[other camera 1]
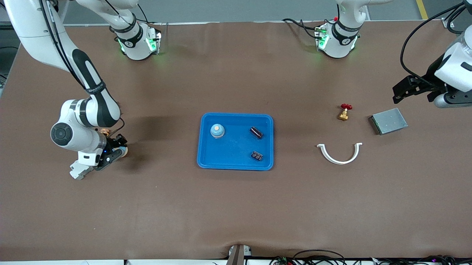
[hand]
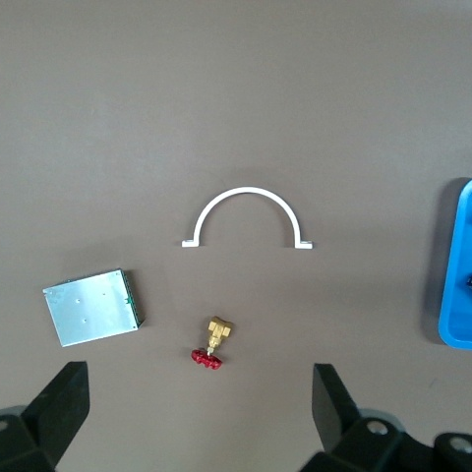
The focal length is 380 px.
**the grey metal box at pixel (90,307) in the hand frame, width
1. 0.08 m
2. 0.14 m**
2

